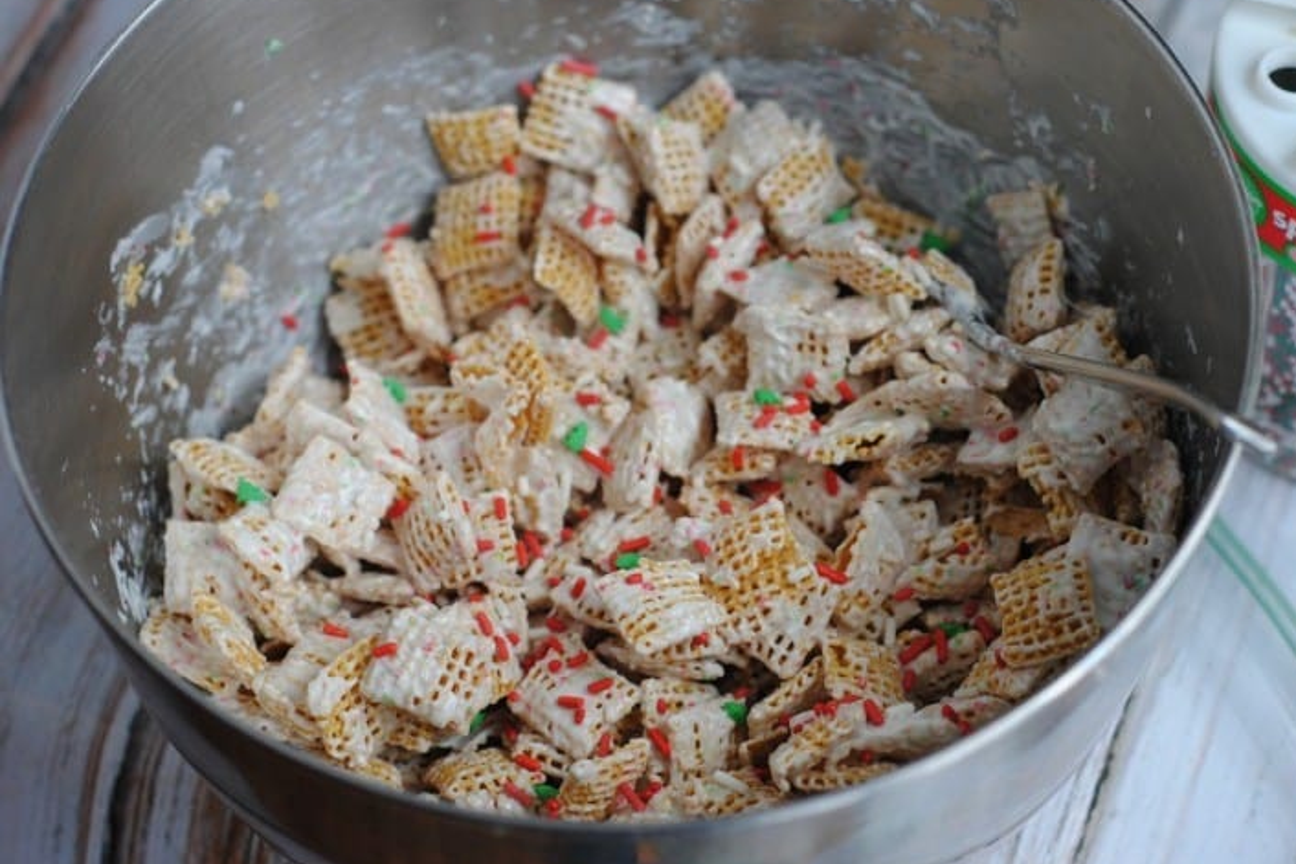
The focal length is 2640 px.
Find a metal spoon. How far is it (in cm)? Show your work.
Location: (1102, 373)
Opposite edges: (929, 292), (1278, 443)
Size in pixels = √((1278 − 929)² + (443 − 292)²) = 380 px
Actual size ≈ 12.0 cm
Distance = focal length × actual size / size in pixels = 2640 × 12.0 / 380 = 83.4 cm
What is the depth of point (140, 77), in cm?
87.2
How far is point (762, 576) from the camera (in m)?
0.87
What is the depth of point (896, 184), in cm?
100.2
